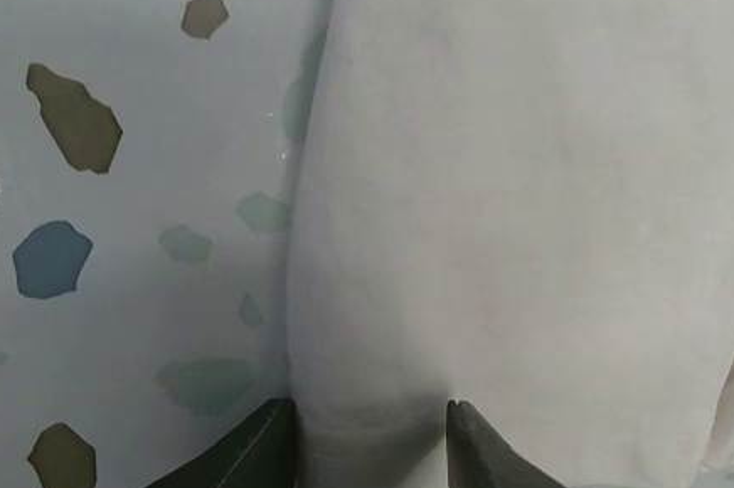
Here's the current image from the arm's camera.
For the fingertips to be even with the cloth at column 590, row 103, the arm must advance 0.051 metres.
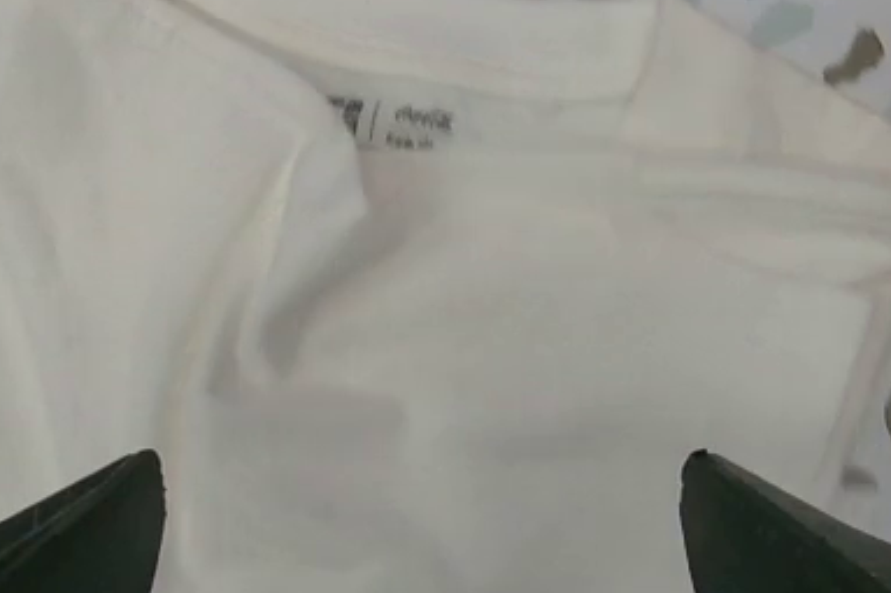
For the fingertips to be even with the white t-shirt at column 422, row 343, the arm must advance 0.092 metres.
